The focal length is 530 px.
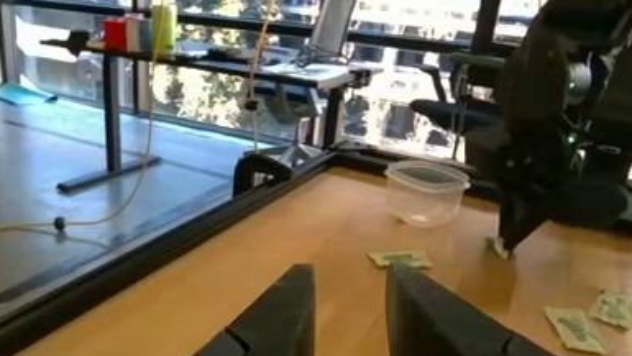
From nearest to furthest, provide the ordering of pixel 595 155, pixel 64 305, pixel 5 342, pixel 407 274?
pixel 407 274, pixel 5 342, pixel 64 305, pixel 595 155

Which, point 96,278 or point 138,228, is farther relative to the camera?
point 138,228

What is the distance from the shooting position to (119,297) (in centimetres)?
43.5

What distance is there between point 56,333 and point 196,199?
98.08 inches

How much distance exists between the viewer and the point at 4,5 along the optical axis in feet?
14.030

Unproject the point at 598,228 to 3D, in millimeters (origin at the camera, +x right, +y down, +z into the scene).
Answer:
(359, 65, 694)

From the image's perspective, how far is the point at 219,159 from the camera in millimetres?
3492

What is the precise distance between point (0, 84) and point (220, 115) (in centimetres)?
221.6

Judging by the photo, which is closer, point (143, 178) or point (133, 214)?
point (133, 214)

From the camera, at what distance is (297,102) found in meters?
2.348

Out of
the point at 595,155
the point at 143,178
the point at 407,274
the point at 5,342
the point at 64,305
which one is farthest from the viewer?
the point at 143,178

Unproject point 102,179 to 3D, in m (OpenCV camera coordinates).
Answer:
(-1.206, 0.009, 2.926)

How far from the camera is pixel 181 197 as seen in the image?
9.265ft

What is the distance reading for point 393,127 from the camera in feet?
10.770

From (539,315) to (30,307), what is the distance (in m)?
0.428

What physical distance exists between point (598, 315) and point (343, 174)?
0.396 meters

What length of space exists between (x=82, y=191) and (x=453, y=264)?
102.60 inches

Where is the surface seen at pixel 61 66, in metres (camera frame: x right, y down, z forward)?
(-2.071, -0.908, 4.213)

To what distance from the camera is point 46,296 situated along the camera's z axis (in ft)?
1.307

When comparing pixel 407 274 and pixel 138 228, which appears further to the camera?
pixel 138 228

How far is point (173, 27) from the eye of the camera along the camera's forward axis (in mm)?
2287

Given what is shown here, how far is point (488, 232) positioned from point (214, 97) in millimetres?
3266

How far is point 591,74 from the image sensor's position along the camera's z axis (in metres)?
0.510
